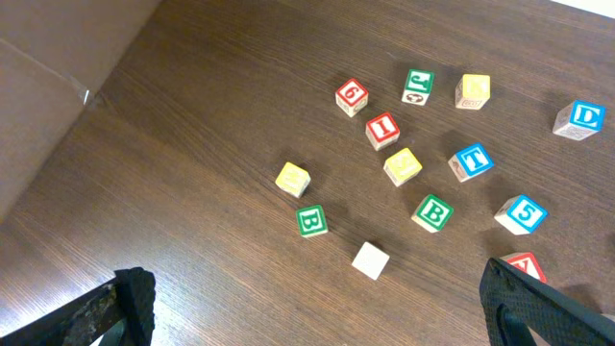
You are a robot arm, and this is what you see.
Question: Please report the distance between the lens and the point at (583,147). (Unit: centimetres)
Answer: 36.4 centimetres

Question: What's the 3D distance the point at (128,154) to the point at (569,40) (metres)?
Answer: 0.619 metres

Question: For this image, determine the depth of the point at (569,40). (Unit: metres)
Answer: 0.401 metres

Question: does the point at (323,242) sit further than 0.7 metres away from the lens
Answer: no

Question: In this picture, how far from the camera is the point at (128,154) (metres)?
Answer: 0.451 metres

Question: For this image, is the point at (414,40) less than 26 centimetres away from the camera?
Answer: no

